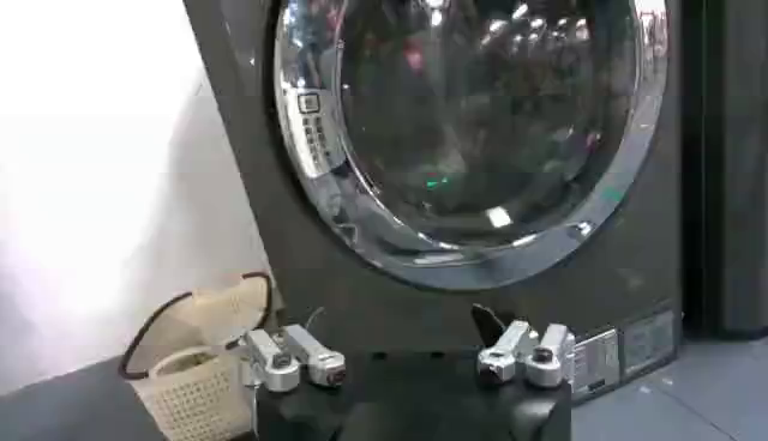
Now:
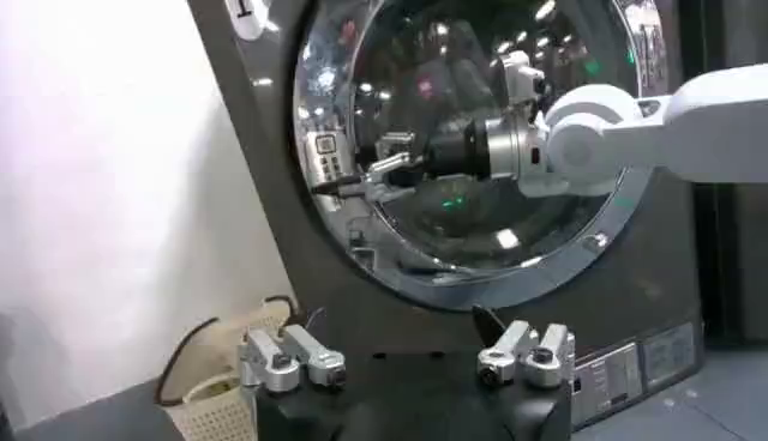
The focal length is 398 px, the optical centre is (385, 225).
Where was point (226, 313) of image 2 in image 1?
[200, 288]
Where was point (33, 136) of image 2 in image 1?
out of view
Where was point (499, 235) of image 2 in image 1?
[490, 213]
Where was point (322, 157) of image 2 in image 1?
[304, 117]
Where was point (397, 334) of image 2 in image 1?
[376, 312]
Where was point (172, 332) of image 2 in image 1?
[144, 308]
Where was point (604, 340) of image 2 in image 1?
[584, 326]
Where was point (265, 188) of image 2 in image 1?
[242, 151]
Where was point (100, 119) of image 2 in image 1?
[71, 80]
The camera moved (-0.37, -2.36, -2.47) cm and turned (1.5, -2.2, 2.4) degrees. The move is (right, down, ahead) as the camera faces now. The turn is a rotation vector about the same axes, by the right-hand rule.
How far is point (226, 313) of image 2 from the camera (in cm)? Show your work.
In image 1: (200, 288)
Lens distortion: small
With the camera's turn undone = (200, 288) rotated by (-1.5, 2.2, -2.4) degrees = (220, 305)
Shift in y = 305 − 313 = -8 px, too small to triangulate
Estimated depth ≈ 124.3 cm
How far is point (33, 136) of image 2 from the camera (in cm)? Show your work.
In image 1: out of view, so can't triangulate
Estimated depth ≈ 105.6 cm
